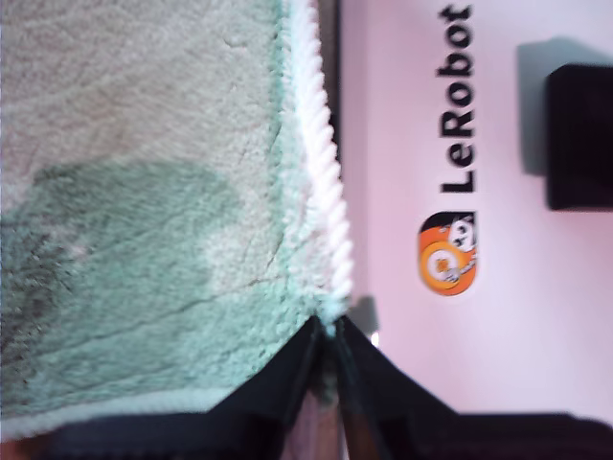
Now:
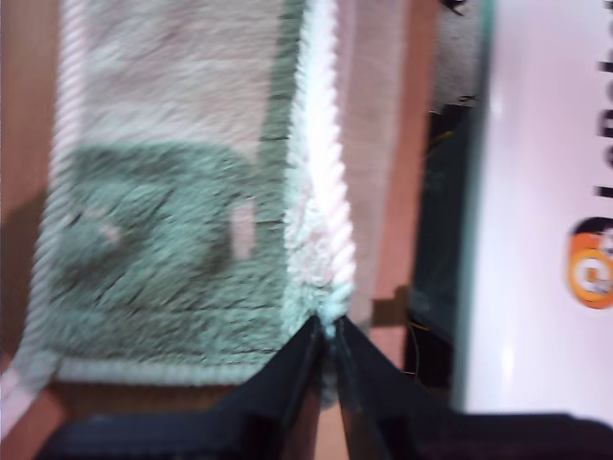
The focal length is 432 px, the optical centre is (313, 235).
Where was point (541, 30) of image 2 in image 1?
[380, 42]
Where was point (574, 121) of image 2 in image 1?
[416, 126]
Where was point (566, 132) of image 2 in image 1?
[410, 137]
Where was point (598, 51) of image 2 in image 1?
[434, 58]
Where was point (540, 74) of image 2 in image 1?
[382, 84]
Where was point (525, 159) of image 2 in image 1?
[374, 165]
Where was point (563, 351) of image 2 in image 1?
[425, 339]
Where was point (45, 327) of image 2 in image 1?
out of view
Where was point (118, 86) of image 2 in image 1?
out of view
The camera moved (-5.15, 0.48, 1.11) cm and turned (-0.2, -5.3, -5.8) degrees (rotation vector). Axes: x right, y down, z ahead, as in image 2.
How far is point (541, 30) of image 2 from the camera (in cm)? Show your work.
Same point in image 1: (380, 42)
Lens distortion: small
With the camera's turn undone = (380, 42) rotated by (0.2, 5.3, 5.8) degrees = (442, 46)
Shift in x = 442 - 541 = -99 px
Pixels from centre = 442 - 313 = 129 px
Depth = (focal length * move right - pixels from centre * move ahead) / shift = (432 * (-5.15) - 129 * 1.11) / (-99) = (-2224.8 - 143.19) / (-99) = -2367.99 / (-99) = 23.9 cm
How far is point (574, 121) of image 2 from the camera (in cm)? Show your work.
Same point in image 1: (416, 126)
Lens distortion: small
With the camera's turn undone = (416, 126) rotated by (0.2, 5.3, 5.8) degrees = (470, 135)
Shift in x = 470 - 574 = -104 px
Pixels from centre = 470 - 313 = 157 px
Depth = (focal length * move right - pixels from centre * move ahead) / shift = (432 * (-5.15) - 157 * 1.11) / (-104) = (-2224.8 - 174.27) / (-104) = -2399.07 / (-104) = 23.1 cm
